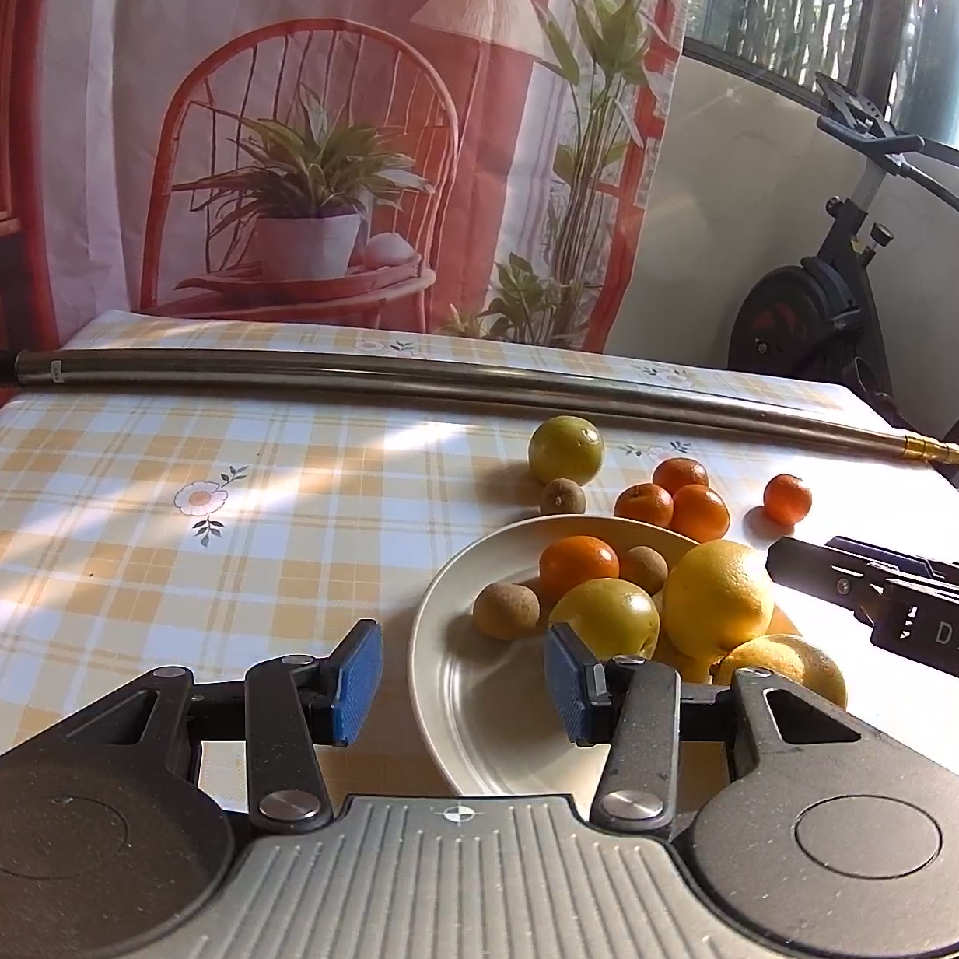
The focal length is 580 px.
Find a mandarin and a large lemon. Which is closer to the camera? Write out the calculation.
Mandarin: pixel (577, 565), depth ≈ 26.2 cm
Large lemon: pixel (725, 600), depth ≈ 23.3 cm
Comparison: 23.3 < 26.2
Closer to the camera: large lemon
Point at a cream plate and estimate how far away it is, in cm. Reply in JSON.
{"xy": [472, 670], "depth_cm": 23.7}
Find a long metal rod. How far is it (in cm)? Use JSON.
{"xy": [393, 375], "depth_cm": 41.0}
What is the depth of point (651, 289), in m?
1.438
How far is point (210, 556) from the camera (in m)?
0.273
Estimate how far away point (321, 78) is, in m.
0.522
